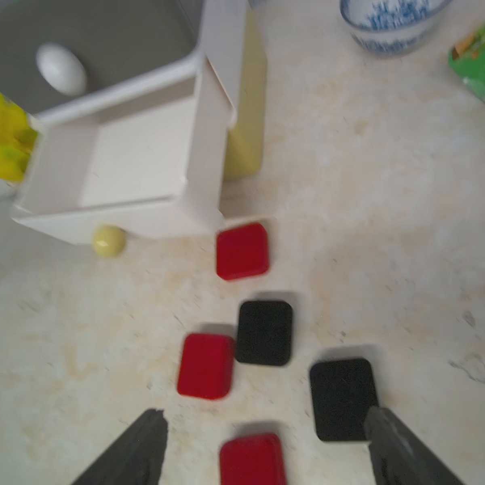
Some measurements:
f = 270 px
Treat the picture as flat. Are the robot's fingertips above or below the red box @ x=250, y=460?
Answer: above
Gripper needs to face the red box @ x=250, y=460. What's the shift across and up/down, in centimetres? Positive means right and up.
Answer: -1.5, -15.1
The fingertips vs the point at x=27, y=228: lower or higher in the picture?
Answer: lower
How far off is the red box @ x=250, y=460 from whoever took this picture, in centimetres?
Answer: 22.4
